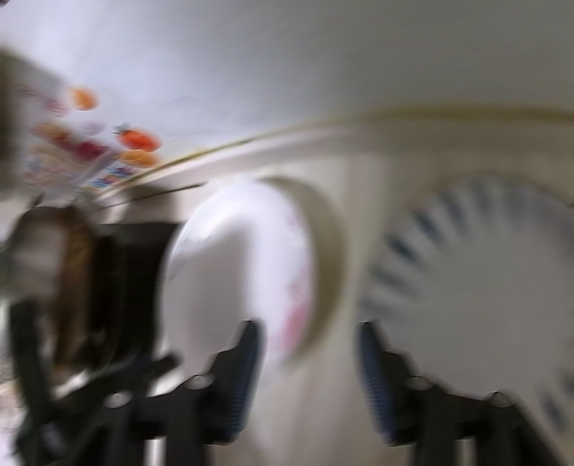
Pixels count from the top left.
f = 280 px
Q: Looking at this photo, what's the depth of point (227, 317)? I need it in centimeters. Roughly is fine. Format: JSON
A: {"result_cm": 28}
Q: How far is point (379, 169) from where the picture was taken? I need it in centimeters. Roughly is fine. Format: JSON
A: {"result_cm": 23}
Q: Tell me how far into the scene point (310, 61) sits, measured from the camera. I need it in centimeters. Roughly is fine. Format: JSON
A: {"result_cm": 16}
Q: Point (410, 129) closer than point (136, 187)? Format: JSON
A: {"result": true}
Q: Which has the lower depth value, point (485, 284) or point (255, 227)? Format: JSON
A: {"result": "point (485, 284)"}
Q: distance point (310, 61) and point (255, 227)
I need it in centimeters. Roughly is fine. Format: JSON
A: {"result_cm": 18}
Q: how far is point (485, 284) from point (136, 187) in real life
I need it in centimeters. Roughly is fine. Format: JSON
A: {"result_cm": 55}
